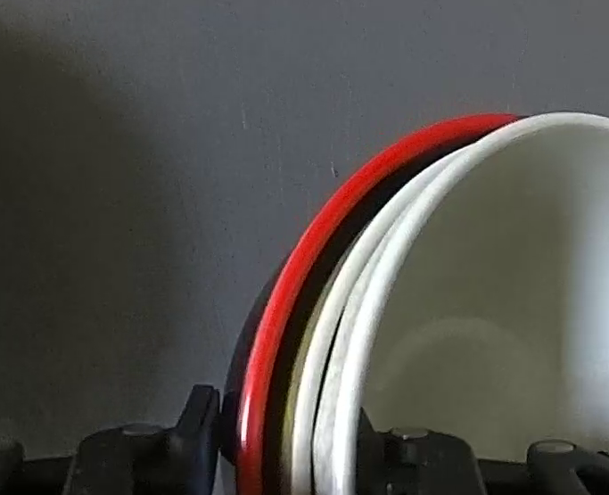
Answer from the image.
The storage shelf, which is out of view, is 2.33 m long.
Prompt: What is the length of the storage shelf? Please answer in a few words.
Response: 2.33 m

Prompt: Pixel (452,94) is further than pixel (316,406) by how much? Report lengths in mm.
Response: By about 201 millimetres.

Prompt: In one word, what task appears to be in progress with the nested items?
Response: Stacking

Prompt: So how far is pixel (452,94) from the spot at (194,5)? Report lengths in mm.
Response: Roughly 130 millimetres in a straight line.

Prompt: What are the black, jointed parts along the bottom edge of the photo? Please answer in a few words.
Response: Parts of the gripper

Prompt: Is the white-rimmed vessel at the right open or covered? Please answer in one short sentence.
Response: It is open.

